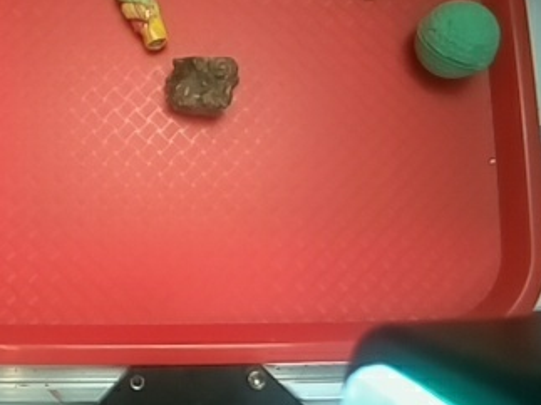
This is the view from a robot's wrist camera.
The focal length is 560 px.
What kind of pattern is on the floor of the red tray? a raised crisscross pattern
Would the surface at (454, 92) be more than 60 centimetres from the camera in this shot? No
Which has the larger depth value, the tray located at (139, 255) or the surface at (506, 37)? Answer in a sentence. As for the tray located at (139, 255) and the surface at (506, 37), the farther away is the surface at (506, 37).
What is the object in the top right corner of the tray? a green ball
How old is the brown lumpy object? can't tell from the photo
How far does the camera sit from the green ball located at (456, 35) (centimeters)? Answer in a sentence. The distance between the camera and the green ball located at (456, 35) comes out to 30.5 centimetres.
